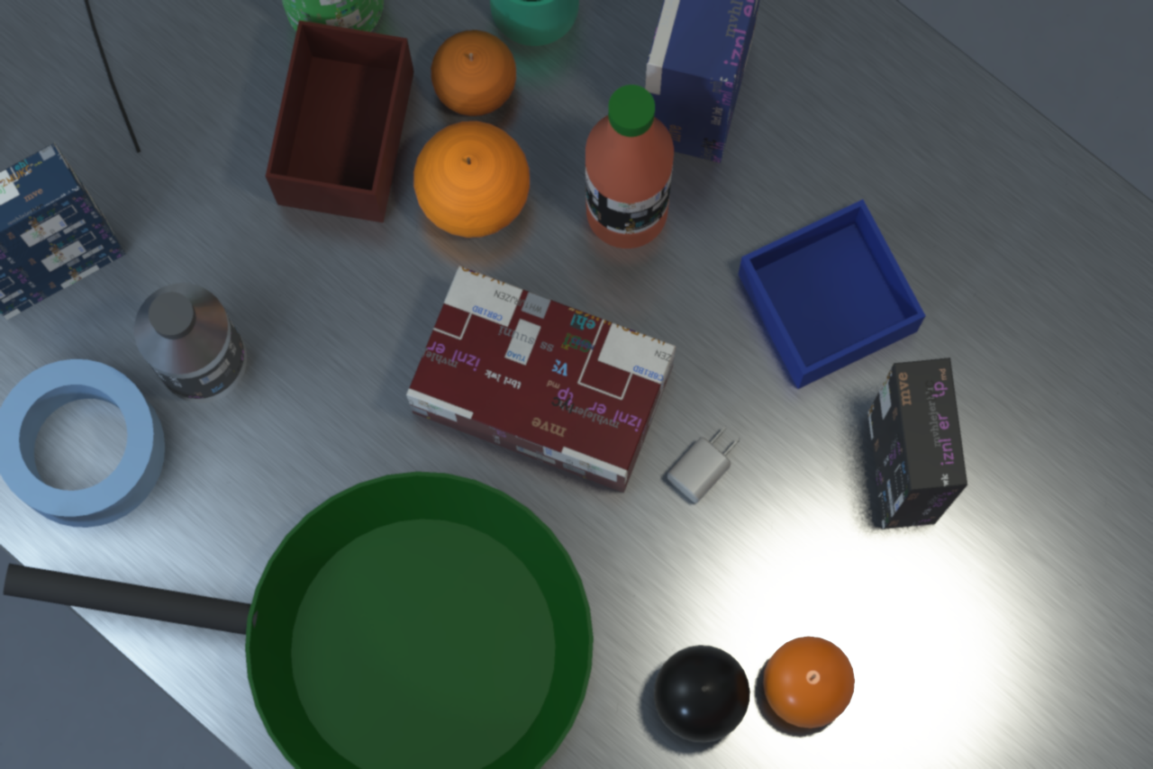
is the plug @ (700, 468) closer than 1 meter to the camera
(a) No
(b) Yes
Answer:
a
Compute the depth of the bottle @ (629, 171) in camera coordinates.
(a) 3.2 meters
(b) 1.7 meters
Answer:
b
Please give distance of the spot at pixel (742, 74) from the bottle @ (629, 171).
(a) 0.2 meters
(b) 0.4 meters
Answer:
a
